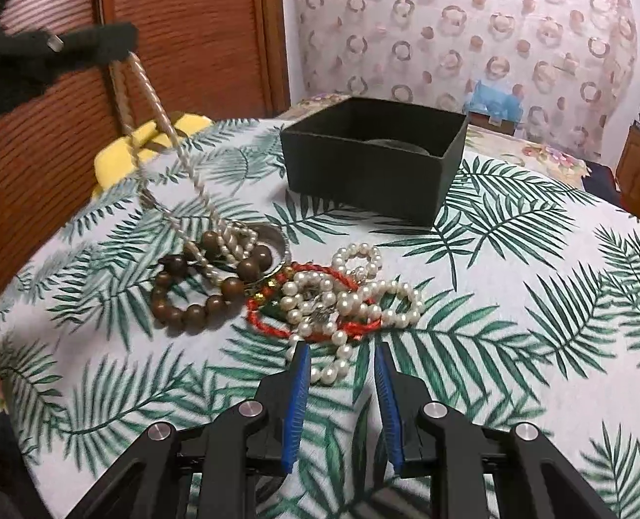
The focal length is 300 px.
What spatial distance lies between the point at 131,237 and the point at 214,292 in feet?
0.434

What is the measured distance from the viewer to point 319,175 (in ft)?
0.769

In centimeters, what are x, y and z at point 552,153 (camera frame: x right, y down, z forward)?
(98.3, -47.9, 96.1)

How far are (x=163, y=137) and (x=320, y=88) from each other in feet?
5.941

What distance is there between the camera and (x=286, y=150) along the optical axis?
235 mm

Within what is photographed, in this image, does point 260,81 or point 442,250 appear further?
point 260,81

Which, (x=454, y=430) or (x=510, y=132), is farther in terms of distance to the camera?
(x=510, y=132)

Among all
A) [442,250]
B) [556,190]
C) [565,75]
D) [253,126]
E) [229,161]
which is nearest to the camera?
[442,250]

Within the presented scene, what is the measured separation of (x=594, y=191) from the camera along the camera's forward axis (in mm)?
765

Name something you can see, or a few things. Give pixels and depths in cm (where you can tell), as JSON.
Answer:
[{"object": "thin pale bead strand", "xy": [165, 124]}, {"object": "red cord", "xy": [270, 322]}, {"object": "table", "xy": [566, 339], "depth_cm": 13.2}, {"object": "white pearl strand", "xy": [344, 300]}, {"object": "brown wooden bead bracelet", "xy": [206, 285]}]

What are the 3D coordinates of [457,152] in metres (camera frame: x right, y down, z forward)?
(0.112, -0.091, 0.223)

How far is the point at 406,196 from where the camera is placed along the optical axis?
0.205 m

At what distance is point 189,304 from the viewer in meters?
0.181

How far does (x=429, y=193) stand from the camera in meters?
0.192

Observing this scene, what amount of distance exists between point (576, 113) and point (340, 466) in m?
2.207

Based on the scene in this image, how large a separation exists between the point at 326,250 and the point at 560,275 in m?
0.171

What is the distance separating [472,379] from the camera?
128 millimetres

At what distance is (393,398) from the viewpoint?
8.2 cm
